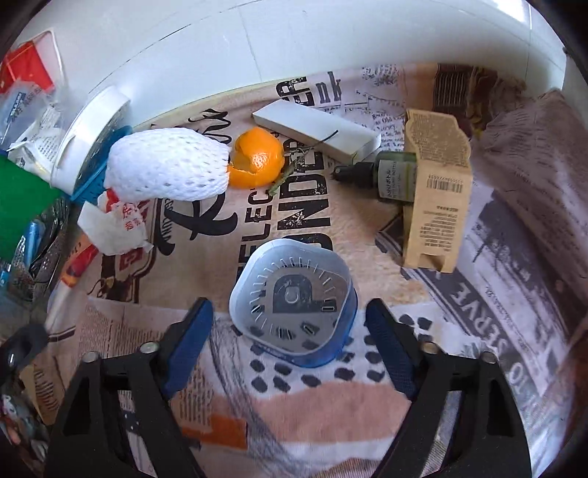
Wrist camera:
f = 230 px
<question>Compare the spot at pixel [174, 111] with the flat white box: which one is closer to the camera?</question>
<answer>The flat white box sits closer.</answer>
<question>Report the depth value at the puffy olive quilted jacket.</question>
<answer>I can't spot any puffy olive quilted jacket.</answer>
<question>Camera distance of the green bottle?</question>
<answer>It's about 142 millimeters away.</answer>
